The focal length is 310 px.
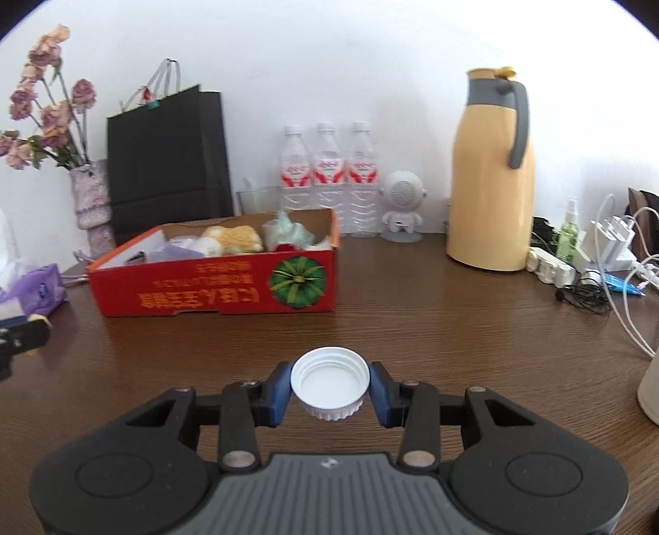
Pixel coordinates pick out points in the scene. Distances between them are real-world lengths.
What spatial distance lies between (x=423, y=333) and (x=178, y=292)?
0.871 feet

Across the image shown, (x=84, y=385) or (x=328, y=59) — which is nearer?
(x=84, y=385)

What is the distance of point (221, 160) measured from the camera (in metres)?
0.53

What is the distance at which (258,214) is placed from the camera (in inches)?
19.54

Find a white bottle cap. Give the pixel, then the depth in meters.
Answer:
(329,381), 0.134 meters

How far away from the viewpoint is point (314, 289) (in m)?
0.32

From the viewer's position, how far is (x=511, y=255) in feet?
1.29

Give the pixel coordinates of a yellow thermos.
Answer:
[490,181]

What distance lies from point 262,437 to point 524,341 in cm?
25.1

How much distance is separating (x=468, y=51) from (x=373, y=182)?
0.38m

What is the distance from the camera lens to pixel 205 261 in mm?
298

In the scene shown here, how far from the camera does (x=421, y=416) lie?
74mm

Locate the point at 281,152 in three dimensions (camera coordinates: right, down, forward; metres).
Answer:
(-0.098, -0.288, 0.558)

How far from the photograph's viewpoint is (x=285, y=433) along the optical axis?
187mm

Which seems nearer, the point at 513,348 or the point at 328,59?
the point at 513,348

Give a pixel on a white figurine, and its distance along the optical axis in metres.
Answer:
(401, 209), 0.544 metres

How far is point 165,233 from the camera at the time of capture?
0.51m

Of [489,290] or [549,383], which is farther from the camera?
[489,290]

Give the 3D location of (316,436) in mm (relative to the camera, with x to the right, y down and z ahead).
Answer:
(-10, 90, 184)

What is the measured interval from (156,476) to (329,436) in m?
0.15
